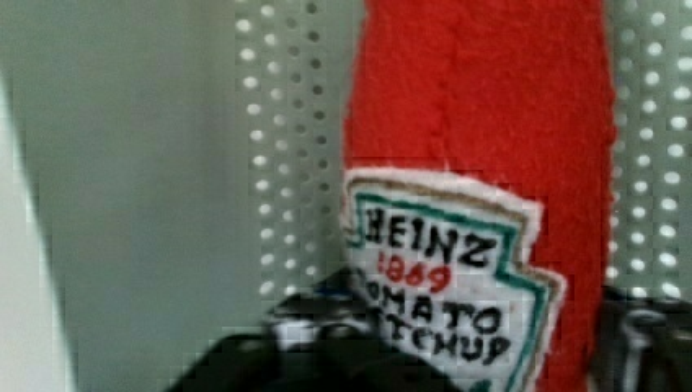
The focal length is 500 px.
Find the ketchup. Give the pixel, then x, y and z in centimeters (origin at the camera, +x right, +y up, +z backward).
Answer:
[482, 105], at (2.9, 1.9, -11.2)

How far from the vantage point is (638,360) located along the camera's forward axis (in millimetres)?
115

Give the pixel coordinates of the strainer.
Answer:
(278, 164)

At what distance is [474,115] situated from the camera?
0.368 feet

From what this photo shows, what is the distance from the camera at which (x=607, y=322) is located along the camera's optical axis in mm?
126

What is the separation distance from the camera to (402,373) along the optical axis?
0.086 meters

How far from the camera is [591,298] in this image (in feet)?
0.416

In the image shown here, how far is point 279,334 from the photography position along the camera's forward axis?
0.114m

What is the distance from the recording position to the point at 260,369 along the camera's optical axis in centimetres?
9.7
